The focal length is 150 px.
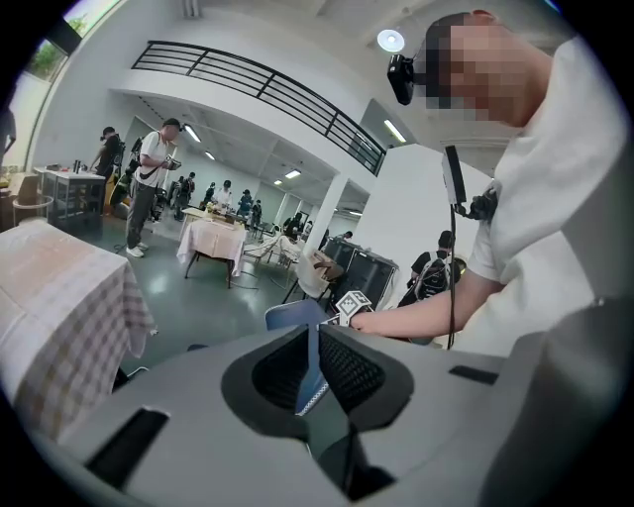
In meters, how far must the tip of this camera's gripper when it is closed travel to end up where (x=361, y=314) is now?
0.372

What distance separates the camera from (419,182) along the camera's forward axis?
7.247ft

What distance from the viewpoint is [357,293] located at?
18.36 inches

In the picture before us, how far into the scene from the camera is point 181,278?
4.592 feet

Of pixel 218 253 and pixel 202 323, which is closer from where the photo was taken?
pixel 202 323

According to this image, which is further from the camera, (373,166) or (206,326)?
(373,166)

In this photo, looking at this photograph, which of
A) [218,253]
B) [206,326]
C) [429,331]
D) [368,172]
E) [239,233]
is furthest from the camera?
[368,172]

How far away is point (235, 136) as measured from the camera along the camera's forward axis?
113.13 inches

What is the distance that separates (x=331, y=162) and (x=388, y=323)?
3040 mm

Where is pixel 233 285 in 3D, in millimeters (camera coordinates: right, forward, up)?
(-1104, 1823, -434)

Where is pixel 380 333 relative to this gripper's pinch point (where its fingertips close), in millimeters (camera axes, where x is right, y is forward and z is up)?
(181, 278, -181)

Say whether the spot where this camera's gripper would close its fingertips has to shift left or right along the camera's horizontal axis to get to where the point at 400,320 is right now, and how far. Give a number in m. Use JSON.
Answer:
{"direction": "right", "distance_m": 0.230}

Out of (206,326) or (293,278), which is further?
(293,278)

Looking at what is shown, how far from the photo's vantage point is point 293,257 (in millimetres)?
2343

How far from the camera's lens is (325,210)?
301.5 cm

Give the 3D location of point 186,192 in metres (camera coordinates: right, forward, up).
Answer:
(-4.021, 3.605, 1.887)

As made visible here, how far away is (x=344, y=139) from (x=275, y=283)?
3.195 metres

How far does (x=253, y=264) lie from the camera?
9.006 feet

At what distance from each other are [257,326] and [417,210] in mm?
2817

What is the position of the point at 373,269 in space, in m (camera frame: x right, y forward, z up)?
(0.751, 1.872, -0.218)

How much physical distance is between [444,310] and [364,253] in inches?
70.00

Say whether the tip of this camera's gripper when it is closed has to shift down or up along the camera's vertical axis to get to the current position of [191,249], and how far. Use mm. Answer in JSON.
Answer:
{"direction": "up", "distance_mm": 99}

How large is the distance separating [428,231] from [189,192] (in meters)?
6.135

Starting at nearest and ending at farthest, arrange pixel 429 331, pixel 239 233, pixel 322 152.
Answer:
pixel 429 331, pixel 239 233, pixel 322 152

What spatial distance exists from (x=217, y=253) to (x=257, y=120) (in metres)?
2.328

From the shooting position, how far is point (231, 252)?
1556 mm

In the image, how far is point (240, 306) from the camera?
4.976ft
